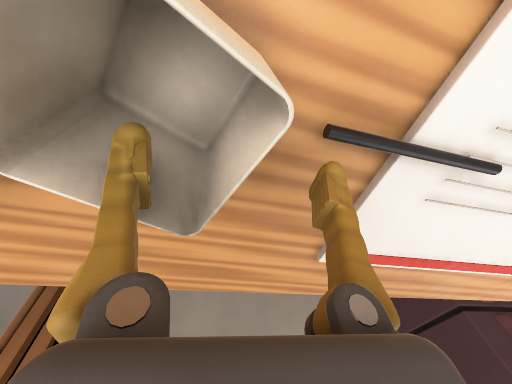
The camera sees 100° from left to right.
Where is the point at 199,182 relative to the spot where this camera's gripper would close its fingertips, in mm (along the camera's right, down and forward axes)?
(-30, 11, 19)

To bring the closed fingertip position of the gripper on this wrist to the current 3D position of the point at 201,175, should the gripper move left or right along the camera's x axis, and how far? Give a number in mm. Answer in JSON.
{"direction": "left", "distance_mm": 30}

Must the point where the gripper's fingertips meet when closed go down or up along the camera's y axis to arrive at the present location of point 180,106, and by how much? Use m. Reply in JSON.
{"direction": "up", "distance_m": 0.049}

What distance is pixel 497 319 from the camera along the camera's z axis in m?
1.066

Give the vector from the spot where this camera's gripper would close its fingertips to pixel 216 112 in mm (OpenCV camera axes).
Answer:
(-22, -46, 39)

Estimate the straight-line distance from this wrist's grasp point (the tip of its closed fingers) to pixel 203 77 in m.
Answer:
0.074

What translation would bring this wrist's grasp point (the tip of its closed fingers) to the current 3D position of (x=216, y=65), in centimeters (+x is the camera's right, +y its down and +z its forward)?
(-1.8, -7.2, 1.8)

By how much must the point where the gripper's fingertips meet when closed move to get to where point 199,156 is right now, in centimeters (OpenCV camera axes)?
(-3.7, -1.2, 4.6)

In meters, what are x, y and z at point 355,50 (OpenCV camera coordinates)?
(0.072, -0.102, 0.155)

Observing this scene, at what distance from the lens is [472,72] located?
15.9cm

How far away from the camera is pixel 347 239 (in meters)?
0.091

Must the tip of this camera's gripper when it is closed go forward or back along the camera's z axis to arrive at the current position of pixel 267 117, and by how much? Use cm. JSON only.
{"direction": "back", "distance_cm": 3.2}

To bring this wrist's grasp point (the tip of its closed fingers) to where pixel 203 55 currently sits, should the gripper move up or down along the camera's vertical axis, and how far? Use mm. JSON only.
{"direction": "up", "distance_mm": 76}

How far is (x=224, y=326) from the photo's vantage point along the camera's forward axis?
4.488 feet

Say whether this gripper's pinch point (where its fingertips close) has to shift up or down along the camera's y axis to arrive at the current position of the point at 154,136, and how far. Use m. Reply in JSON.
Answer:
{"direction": "up", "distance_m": 0.024}

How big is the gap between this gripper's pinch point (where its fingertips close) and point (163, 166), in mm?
53

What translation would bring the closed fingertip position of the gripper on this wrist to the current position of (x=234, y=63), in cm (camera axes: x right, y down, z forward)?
(-0.5, -7.3, 1.8)

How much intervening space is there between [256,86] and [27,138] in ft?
0.406

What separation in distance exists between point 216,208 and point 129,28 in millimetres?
129

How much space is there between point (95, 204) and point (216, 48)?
0.402 feet
